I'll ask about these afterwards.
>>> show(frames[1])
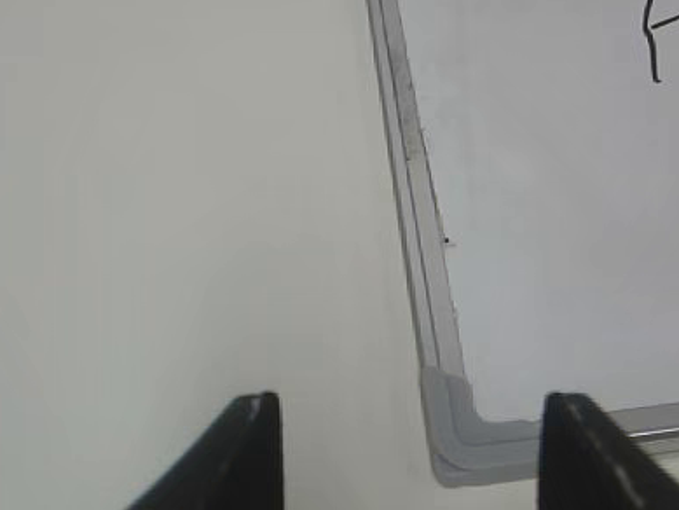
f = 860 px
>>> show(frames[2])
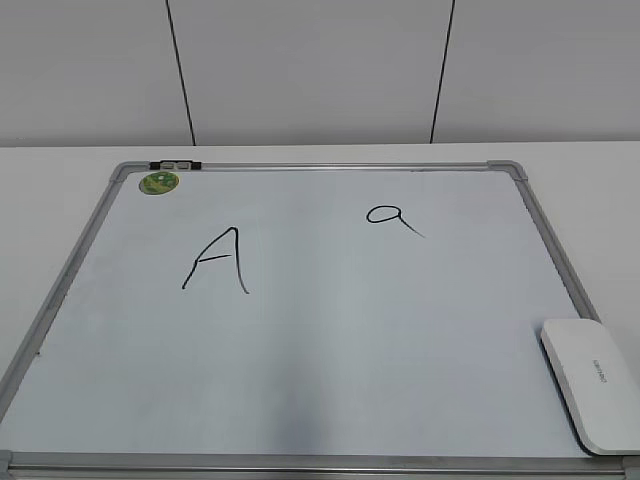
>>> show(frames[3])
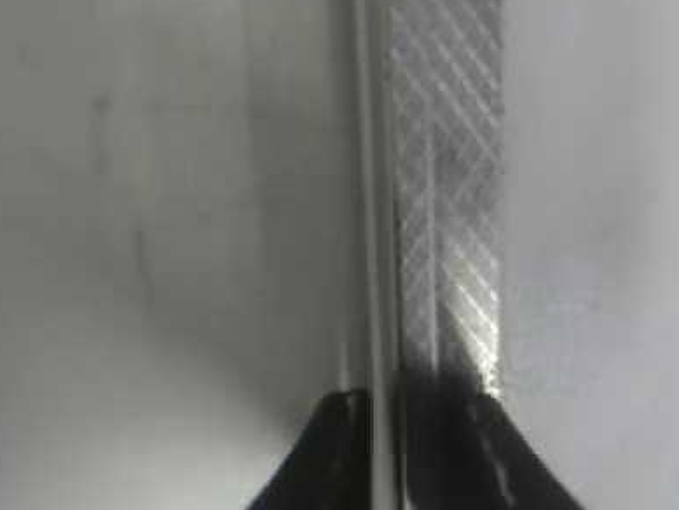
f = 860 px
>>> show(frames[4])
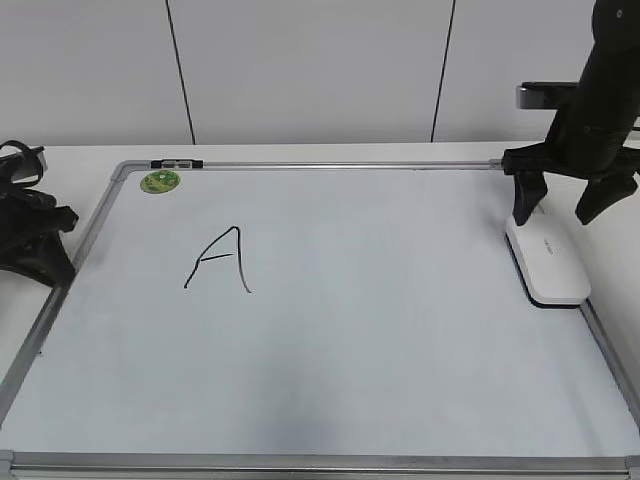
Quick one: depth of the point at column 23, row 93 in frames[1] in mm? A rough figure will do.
526 mm
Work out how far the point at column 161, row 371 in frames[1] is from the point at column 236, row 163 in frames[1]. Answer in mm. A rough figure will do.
127 mm
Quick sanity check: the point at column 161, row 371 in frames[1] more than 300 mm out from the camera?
Yes
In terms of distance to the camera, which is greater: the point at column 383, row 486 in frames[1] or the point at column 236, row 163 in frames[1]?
The point at column 236, row 163 in frames[1]
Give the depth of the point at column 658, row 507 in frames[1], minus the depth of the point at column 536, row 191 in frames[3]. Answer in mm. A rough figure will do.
-28 mm
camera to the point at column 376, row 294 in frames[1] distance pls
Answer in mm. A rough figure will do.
406 mm
